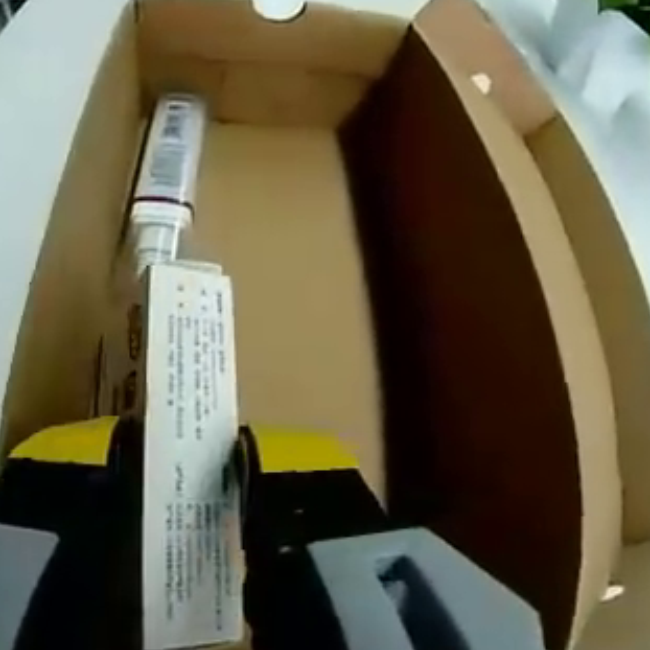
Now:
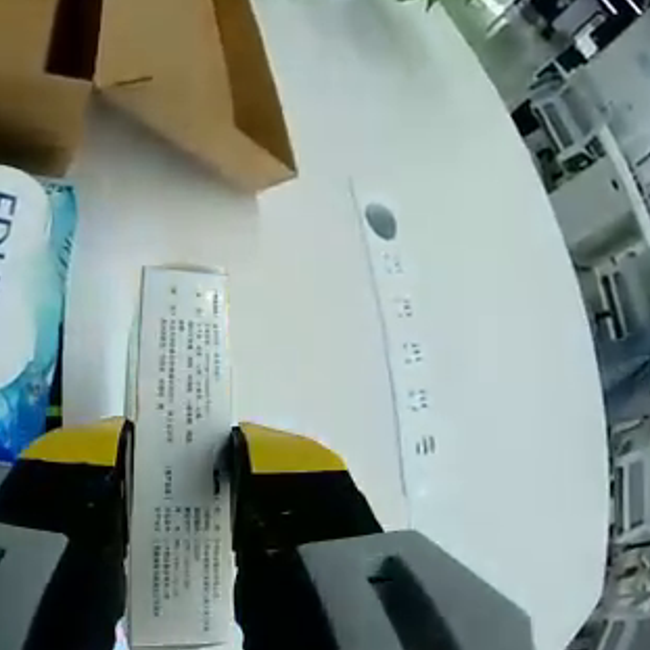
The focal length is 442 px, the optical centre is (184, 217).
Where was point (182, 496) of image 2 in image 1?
moved
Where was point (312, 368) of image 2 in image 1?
out of view
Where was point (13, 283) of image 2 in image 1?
out of view
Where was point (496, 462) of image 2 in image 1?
out of view
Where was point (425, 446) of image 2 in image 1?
out of view
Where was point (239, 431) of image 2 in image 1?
on the gripper
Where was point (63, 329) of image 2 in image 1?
out of view
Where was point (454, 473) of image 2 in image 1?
out of view
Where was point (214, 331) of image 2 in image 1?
moved
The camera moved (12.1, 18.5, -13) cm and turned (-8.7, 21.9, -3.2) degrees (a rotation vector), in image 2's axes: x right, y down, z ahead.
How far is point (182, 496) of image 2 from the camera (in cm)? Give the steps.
Match in image 1: it moved, so can't triangulate
Estimated depth ≈ 9.7 cm
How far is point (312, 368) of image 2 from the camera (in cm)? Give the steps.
Match in image 1: out of view, so can't triangulate
Estimated depth ≈ 29.2 cm
